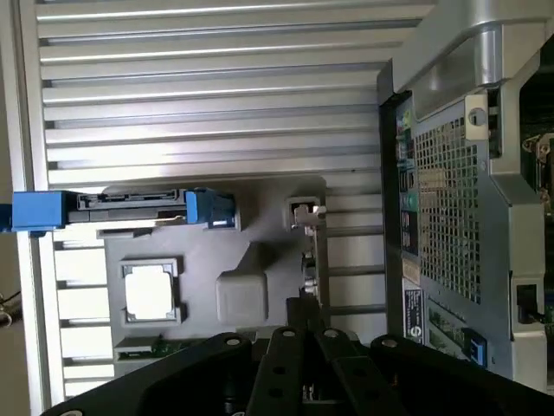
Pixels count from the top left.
Operator: Which is the far one, the spot at pixel 87,399 or the spot at pixel 139,56?
Robot: The spot at pixel 139,56.
Operator: i need the depth for the spot at pixel 345,52
Round it. Don't use digits.
Robot: Thirty-three centimetres.
Operator: What's the depth of the spot at pixel 302,110 in this frame? Round it. Don't use digits.
Robot: Thirty-three centimetres.
Operator: Say whether the spot at pixel 383,79 is located less than 70 centimetres from the camera that shot this. (yes/no)
Robot: Yes.
